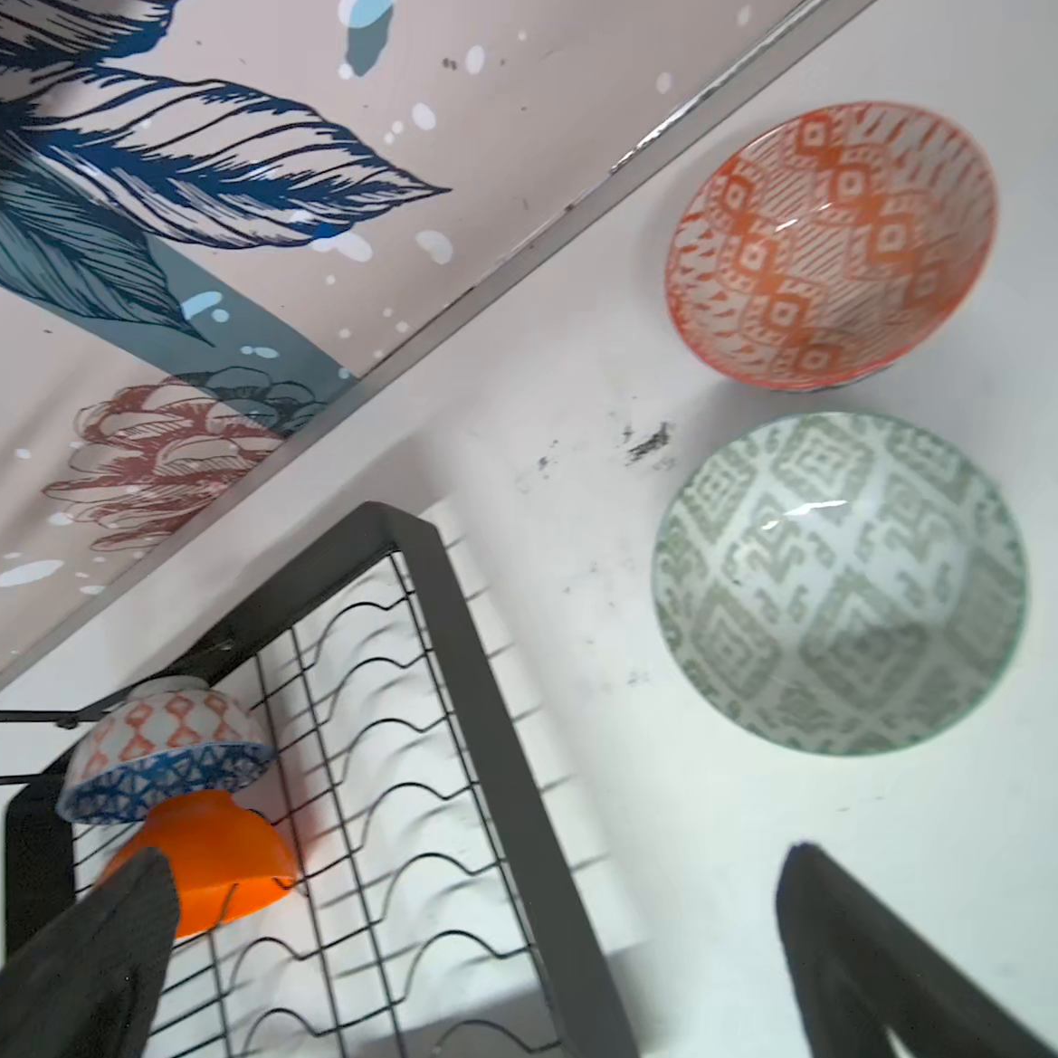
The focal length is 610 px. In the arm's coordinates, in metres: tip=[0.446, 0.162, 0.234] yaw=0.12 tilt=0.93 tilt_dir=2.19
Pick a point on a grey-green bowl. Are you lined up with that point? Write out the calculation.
Grey-green bowl: at (839, 579)
Where the gripper would land if lowered vertically: (738, 784)
Error right in the picture ≈ 0.053 m
Error up in the picture ≈ 0.079 m
Picture right, in the arm's axes = (cos(yaw), sin(yaw)) = (cos(0.12), sin(0.12)) = (0.993, 0.120)
Picture up, in the arm's axes = (-sin(yaw), cos(yaw)) = (-0.120, 0.993)
Move = error right · picture right + error up · picture up = 0.053 · (0.993, 0.120) + 0.079 · (-0.120, 0.993) = (0.043, 0.085) m
Target = tip + move = (0.446, 0.162) + (0.043, 0.085) = (0.489, 0.247) m
Distance to move = √(0.043² + 0.085²) = 0.095 m
Lined up (within 0.02 m)? 0.095 ≥ 0.02, so no
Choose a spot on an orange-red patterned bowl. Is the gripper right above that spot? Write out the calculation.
Orange-red patterned bowl: at (830, 243)
Where the gripper would land if lowered vertically: (738, 784)
Error right in the picture ≈ 0.073 m
Error up in the picture ≈ 0.224 m
Picture right, in the arm's axes = (cos(yaw), sin(yaw)) = (cos(0.12), sin(0.12)) = (0.993, 0.120)
Picture up, in the arm's axes = (-sin(yaw), cos(yaw)) = (-0.120, 0.993)
Move = error right · picture right + error up · picture up = 0.073 · (0.993, 0.120) + 0.224 · (-0.120, 0.993) = (0.046, 0.231) m
Target = tip + move = (0.446, 0.162) + (0.046, 0.231) = (0.492, 0.393) m
Distance to move = √(0.046² + 0.231²) = 0.236 m
Lined up (within 0.02 m)? 0.236 ≥ 0.02, so no
